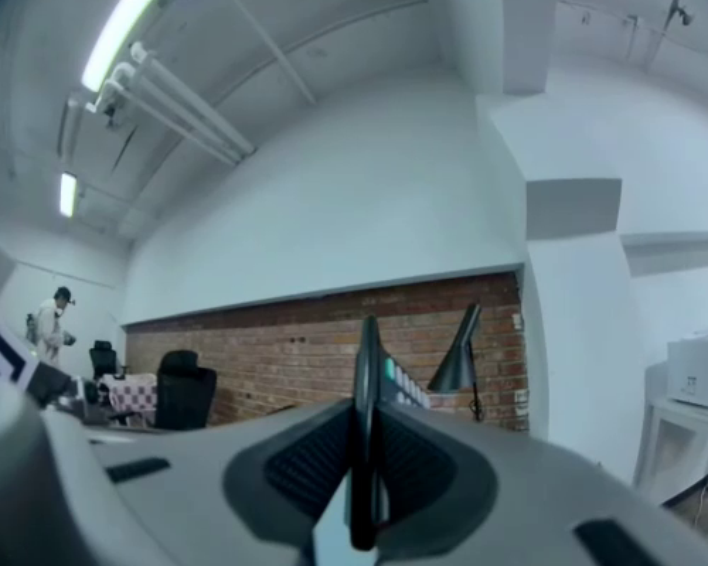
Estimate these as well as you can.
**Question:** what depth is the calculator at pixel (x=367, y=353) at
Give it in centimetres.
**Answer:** Around 11.4 centimetres.

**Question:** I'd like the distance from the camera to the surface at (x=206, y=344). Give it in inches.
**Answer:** Around 58.3 inches.

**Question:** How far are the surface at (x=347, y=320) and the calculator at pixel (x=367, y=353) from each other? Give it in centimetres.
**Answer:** Around 91.5 centimetres.

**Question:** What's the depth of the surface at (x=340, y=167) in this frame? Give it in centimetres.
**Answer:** Around 111.5 centimetres.

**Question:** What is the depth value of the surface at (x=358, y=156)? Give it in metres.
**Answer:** Around 1.084 metres.

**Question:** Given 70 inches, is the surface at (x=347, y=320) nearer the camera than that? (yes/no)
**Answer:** Yes.

